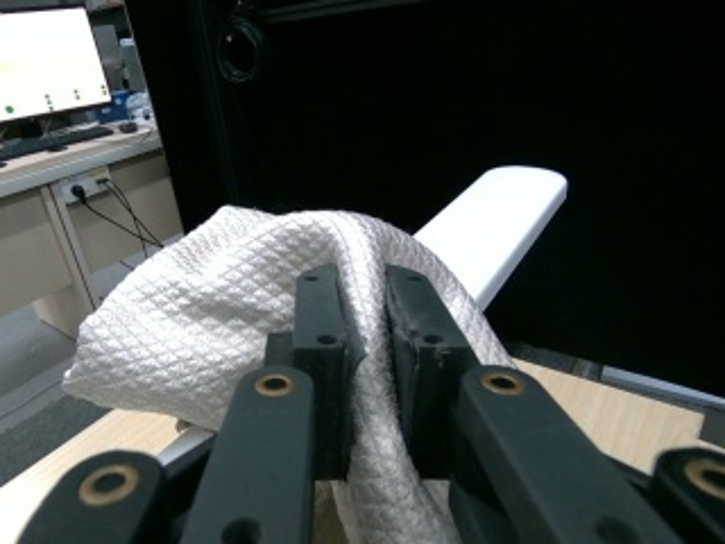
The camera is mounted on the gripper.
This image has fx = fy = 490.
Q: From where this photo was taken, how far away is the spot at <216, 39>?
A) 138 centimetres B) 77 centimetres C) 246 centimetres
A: A
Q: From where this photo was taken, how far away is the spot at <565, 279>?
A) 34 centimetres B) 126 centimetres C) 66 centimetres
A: B
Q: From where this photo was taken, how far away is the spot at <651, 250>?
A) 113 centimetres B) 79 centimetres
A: A
